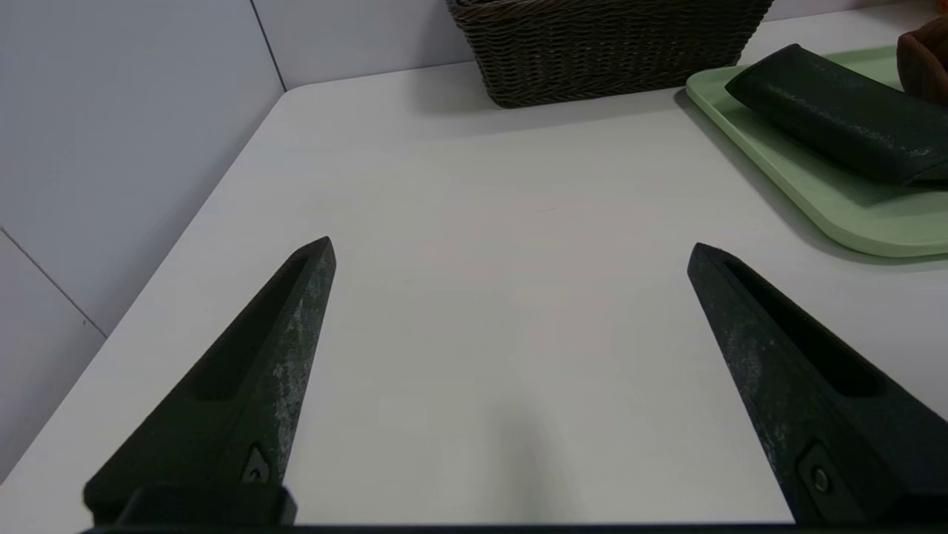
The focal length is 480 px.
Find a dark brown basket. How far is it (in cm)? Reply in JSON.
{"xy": [561, 49], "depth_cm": 41.6}
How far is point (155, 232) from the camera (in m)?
0.361
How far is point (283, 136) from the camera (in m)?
0.493
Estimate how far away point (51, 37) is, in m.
0.287
